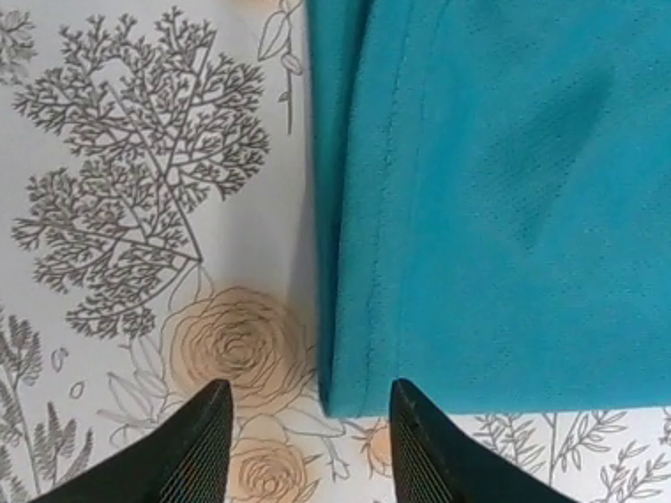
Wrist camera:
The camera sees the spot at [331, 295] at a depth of 18.5 centimetres.
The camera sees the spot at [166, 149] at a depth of 17.3 centimetres.
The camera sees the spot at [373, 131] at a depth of 17.0 centimetres.
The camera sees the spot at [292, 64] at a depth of 17.1 centimetres.
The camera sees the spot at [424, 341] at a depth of 19.0 centimetres.
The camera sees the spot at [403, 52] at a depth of 16.7 centimetres.
